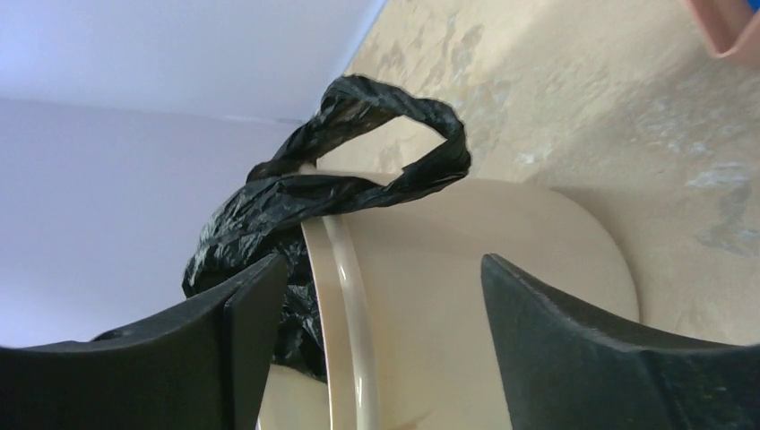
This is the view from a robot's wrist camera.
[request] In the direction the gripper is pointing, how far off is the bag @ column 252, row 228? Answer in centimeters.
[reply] 1.9 cm
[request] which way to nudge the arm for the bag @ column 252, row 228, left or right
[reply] Left
